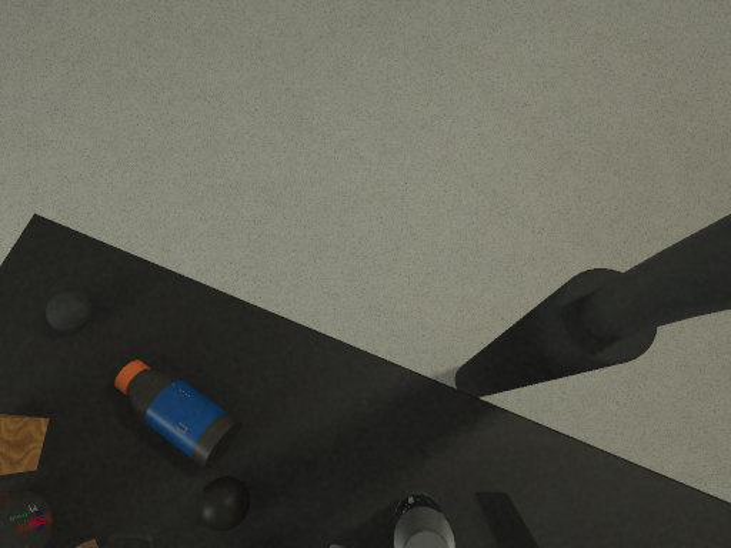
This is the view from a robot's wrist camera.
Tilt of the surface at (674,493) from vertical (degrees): 90°
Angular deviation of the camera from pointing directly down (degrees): 17°
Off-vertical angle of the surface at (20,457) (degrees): 0°
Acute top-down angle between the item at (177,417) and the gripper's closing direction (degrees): 31°
